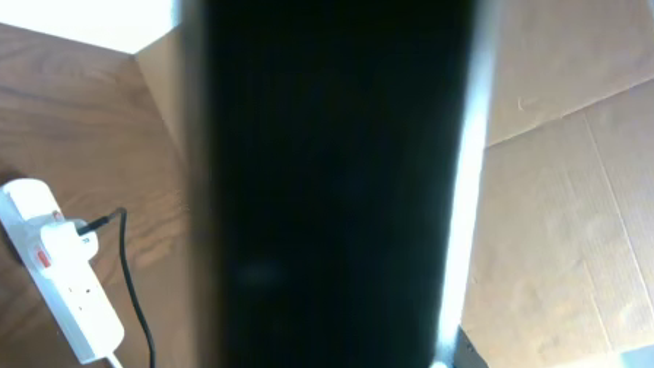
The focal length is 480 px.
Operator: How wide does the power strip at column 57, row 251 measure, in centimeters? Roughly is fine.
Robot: 7
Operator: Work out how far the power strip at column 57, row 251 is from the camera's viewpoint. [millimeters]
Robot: 467
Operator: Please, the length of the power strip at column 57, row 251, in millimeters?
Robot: 205
